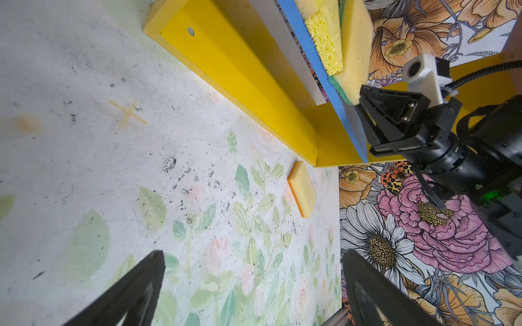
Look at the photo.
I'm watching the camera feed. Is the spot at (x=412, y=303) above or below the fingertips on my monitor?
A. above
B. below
B. below

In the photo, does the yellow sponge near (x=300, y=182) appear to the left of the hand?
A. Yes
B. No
B. No

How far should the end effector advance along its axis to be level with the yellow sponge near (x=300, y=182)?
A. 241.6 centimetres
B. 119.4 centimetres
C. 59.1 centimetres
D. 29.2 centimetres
D. 29.2 centimetres

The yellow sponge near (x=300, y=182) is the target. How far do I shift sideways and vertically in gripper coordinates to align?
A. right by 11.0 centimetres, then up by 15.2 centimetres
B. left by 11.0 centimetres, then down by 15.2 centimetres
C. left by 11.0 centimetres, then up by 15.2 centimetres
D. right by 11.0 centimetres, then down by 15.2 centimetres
D. right by 11.0 centimetres, then down by 15.2 centimetres

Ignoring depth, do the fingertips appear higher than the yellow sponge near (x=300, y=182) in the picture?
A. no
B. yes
A. no

